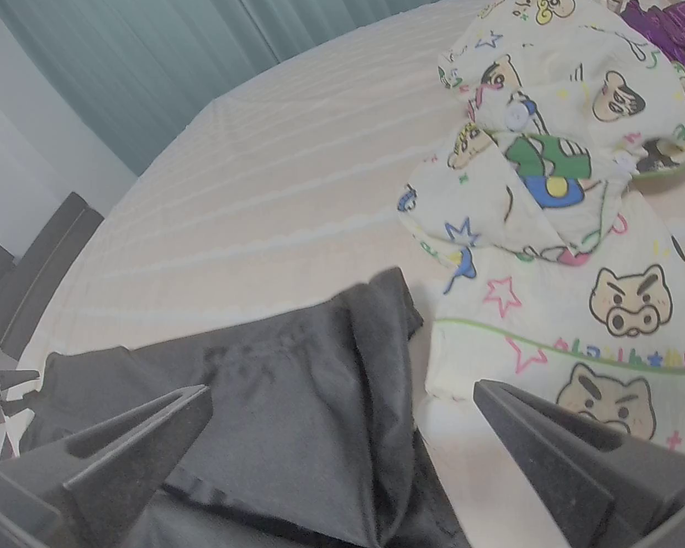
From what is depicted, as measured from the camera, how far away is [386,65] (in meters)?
0.441

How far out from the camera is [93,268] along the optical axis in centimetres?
53.1

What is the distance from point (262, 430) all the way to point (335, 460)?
55mm

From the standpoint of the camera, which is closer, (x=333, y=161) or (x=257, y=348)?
(x=257, y=348)

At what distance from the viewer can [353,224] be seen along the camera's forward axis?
0.803 feet

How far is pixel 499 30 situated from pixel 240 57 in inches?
61.65

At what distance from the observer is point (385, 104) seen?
347 mm

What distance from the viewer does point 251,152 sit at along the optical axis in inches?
17.61

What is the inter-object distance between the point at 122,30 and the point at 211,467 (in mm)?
2161

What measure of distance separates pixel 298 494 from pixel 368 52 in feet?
2.509

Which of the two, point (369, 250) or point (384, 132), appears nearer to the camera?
point (369, 250)

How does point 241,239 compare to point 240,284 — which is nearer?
point 240,284

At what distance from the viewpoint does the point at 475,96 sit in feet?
0.547

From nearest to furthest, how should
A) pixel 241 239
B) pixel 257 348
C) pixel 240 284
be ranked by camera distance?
pixel 257 348 → pixel 240 284 → pixel 241 239

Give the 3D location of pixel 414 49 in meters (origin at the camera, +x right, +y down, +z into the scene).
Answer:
(0.140, -0.419, 0.438)

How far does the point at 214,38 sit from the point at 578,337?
1.821 meters

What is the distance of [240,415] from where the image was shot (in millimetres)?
176

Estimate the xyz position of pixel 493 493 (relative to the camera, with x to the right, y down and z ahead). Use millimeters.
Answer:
(70, 103, 107)

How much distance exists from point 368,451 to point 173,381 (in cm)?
18.1

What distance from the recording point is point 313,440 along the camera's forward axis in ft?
0.469

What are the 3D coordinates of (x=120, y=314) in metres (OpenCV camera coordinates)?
(-0.315, 0.063, 0.343)

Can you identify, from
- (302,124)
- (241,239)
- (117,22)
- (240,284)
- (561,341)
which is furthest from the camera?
(117,22)

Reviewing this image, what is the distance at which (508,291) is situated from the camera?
0.485 ft
